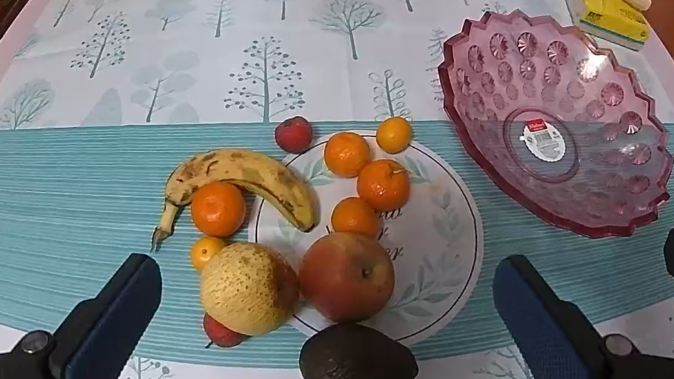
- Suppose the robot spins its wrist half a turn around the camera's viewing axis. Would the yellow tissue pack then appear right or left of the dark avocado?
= left
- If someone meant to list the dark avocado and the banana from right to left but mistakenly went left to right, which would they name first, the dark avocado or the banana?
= the banana
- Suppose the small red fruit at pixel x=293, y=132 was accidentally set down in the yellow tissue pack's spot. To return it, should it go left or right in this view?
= left
